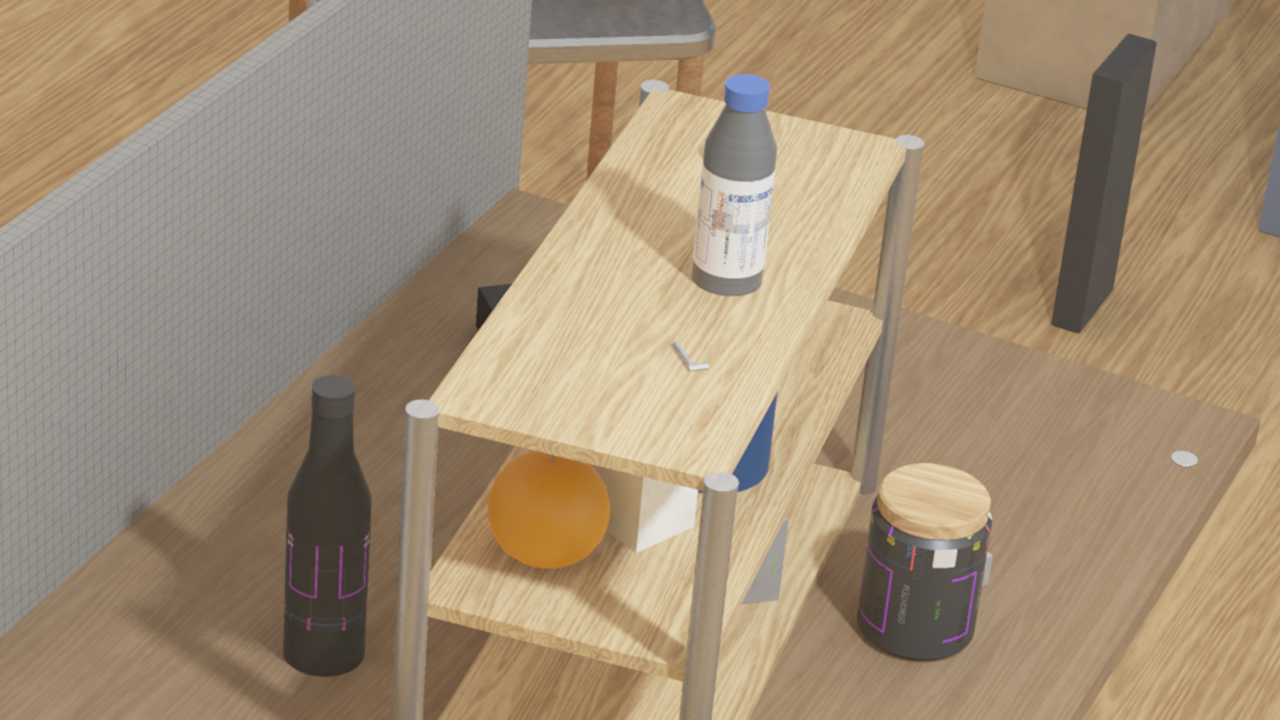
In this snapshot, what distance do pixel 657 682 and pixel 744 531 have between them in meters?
0.161

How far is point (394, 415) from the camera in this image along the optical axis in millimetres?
2766

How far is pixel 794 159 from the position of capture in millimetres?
2527

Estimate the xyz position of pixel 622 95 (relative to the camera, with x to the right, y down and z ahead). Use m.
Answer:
(-0.024, -0.357, 4.585)

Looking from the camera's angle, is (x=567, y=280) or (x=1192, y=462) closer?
(x=567, y=280)

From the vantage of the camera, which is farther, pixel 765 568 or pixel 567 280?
pixel 765 568

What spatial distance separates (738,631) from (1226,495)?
145.9cm

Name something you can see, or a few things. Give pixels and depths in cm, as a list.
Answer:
- bottle [736, 192]: 230.7 cm

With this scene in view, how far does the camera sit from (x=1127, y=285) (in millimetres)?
4255

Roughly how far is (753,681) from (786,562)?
0.156 metres

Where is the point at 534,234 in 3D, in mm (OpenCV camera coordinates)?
(-94, -112, 3035)

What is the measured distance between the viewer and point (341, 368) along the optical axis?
2.821 meters

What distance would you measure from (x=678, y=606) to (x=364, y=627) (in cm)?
28.7

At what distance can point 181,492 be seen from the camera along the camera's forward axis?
8.693 ft

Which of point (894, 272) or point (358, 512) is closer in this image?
point (358, 512)

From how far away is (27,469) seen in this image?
2.439 meters

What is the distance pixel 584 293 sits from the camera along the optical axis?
2.338 meters

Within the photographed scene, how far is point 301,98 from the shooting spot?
2661 millimetres
